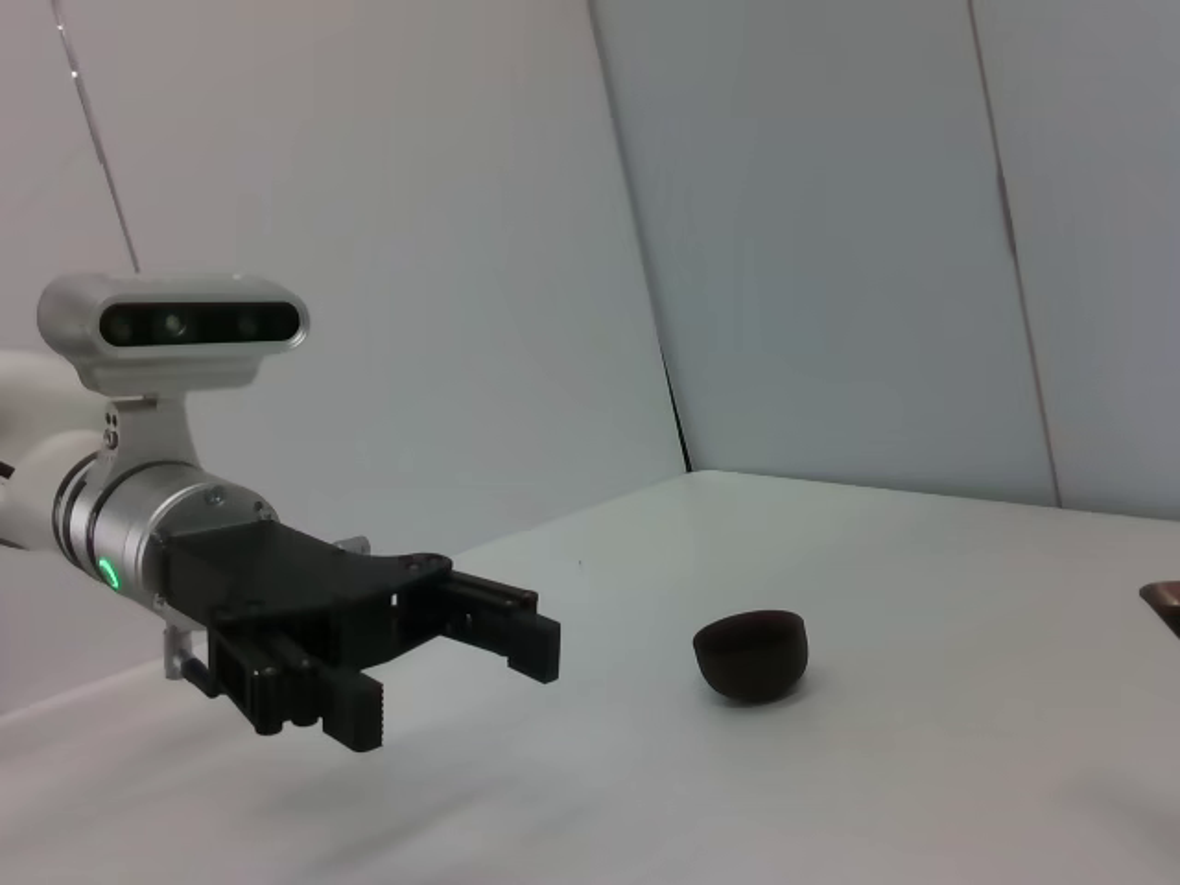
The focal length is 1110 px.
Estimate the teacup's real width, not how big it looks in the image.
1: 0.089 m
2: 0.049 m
2
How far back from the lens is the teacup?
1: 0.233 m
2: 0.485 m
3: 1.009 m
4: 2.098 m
2
